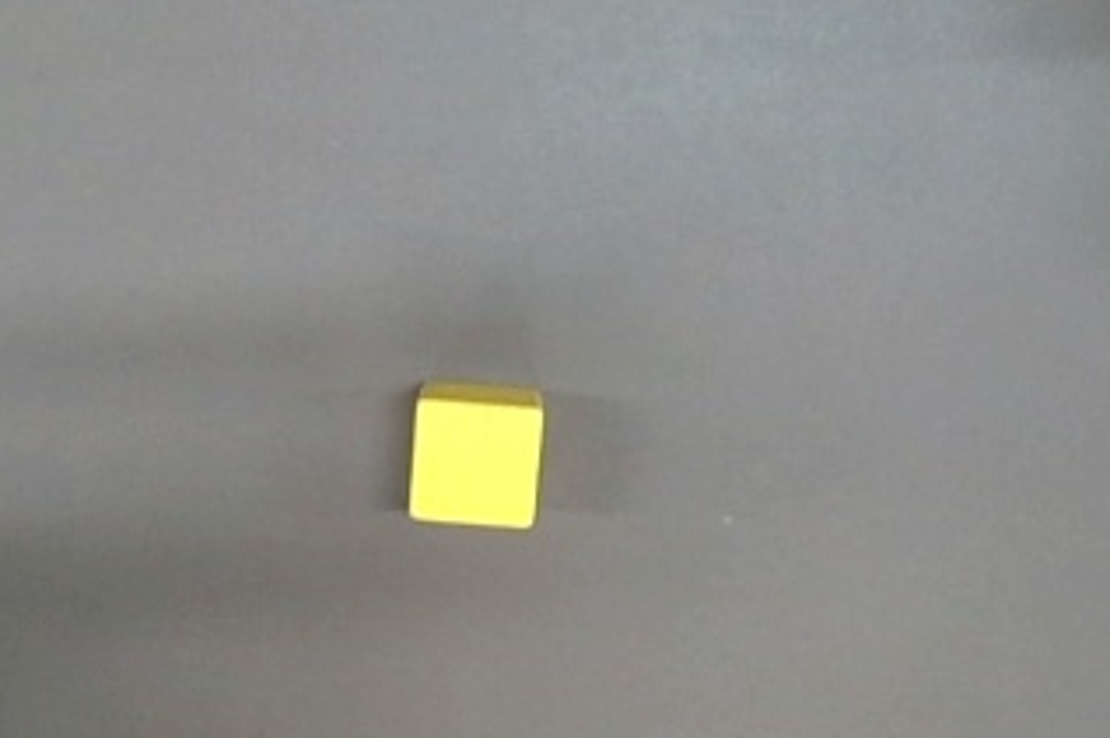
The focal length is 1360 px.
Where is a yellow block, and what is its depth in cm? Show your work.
Location: (477, 438)
Opposite edges: (471, 522), (482, 386)
Apparent size = √((482 - 471)² + (522 - 386)²) = 136 px
True size ≈ 5.4 cm
Distance from the camera = focal length · true size / apparent size = 1360 · 5.4 / 136 = 54.0 cm
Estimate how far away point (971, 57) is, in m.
0.548
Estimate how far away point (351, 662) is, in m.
0.607
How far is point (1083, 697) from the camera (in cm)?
60.8
